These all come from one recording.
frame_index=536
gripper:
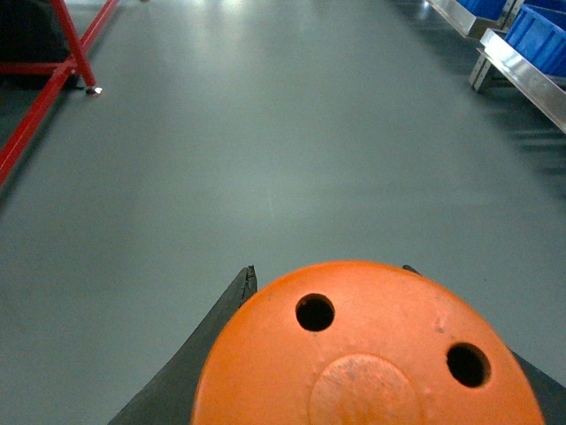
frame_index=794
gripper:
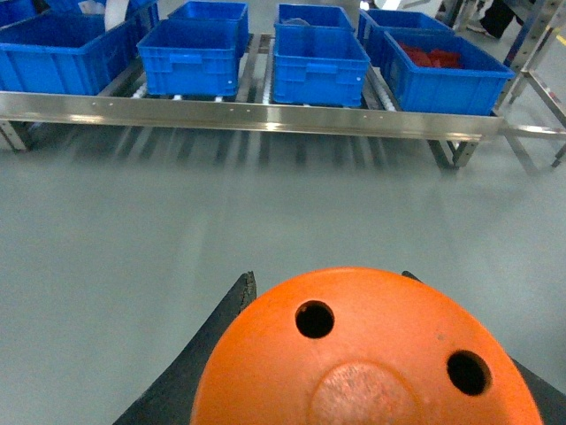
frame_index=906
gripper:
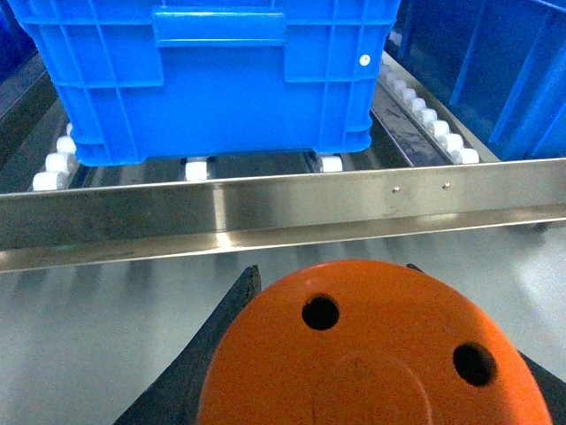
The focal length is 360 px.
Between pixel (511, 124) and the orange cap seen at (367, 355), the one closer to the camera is the orange cap seen at (367, 355).
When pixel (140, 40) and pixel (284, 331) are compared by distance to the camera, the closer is pixel (284, 331).
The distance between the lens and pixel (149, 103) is 0.320 metres.
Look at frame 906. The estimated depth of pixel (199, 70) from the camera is 0.306 metres.
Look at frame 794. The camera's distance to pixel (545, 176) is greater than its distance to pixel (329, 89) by 0.370 metres.
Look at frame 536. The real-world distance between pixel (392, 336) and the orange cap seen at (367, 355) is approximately 0.006 metres.
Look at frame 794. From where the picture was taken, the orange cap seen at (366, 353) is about 0.071 metres away.
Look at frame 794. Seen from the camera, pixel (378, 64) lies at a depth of 1.626 metres.
